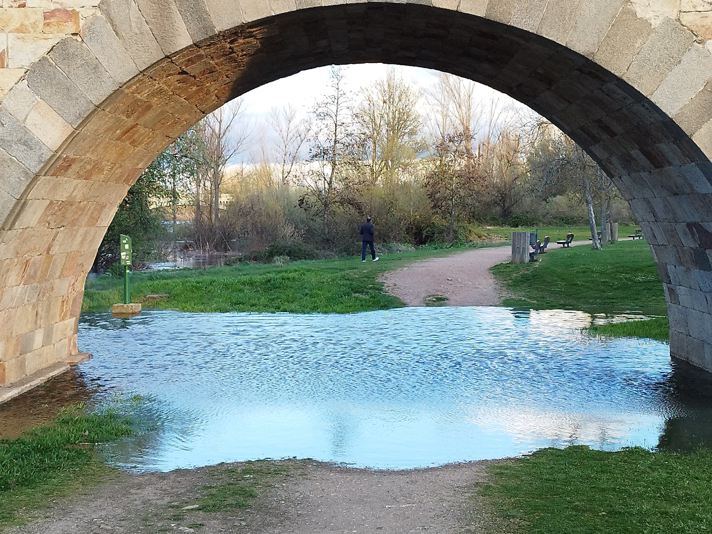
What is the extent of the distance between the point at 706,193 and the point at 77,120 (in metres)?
5.33

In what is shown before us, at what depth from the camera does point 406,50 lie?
858 centimetres

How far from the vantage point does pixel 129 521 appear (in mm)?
4786

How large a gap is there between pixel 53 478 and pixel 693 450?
14.6ft

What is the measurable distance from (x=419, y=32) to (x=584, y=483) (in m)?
4.23

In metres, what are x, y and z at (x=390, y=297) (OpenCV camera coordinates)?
(0.67, 0.60, 16.63)

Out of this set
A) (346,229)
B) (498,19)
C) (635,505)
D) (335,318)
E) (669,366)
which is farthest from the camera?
(346,229)

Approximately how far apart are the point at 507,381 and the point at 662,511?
4.02 metres

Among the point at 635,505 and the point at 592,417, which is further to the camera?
the point at 592,417

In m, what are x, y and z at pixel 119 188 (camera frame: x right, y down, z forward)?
(-2.67, -0.89, 9.50)

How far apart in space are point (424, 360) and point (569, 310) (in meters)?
5.66

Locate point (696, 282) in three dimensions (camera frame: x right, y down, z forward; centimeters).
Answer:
(349, 15, 879)

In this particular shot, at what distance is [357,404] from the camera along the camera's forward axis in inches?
309

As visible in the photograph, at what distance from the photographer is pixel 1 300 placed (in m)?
7.63

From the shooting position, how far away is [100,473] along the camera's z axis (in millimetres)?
5693

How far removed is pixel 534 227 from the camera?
3908 cm

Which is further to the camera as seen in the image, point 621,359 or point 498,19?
point 621,359

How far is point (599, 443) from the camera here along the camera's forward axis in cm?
641

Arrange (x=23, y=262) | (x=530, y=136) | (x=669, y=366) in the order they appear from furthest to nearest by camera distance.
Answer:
(x=530, y=136), (x=669, y=366), (x=23, y=262)

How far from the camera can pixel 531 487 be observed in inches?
209

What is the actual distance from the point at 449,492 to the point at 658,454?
1743mm

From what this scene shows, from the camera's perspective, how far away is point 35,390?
8.24m
